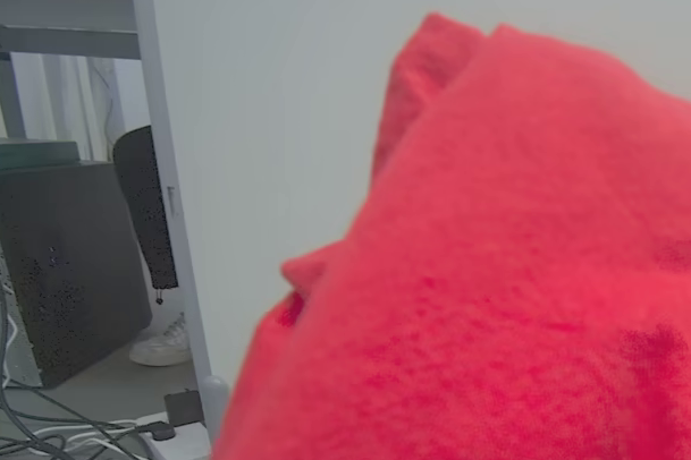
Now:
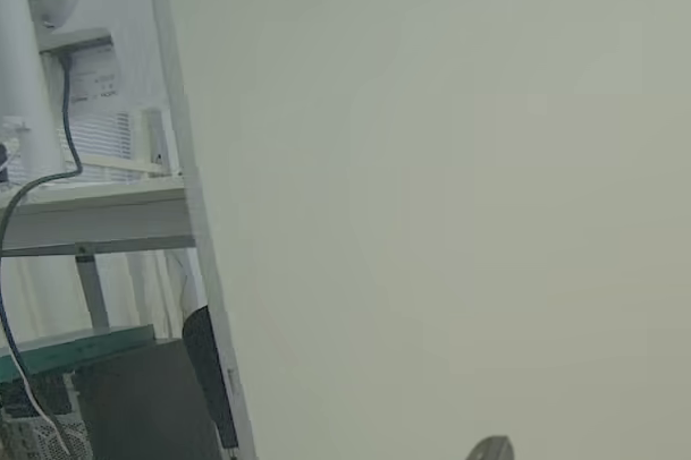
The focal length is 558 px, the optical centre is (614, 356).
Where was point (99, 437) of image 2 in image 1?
[14, 257]
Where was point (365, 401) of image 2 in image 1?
[316, 240]
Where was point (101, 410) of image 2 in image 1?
[17, 228]
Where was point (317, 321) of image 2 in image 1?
[268, 145]
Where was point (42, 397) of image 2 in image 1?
out of view
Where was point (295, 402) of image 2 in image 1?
[239, 232]
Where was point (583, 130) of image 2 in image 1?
out of view
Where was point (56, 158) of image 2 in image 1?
out of view
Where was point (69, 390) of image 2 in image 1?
out of view
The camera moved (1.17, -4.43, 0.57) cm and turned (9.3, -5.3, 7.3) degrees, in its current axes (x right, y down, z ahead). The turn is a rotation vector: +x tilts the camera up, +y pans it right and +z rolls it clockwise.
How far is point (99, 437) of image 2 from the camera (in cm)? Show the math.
Match in image 1: (14, 257)
Lens distortion: too large to triangulate
Depth ≈ 114.4 cm
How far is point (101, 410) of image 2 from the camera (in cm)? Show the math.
Match in image 1: (17, 228)
Lens distortion: too large to triangulate
Depth ≈ 115.4 cm
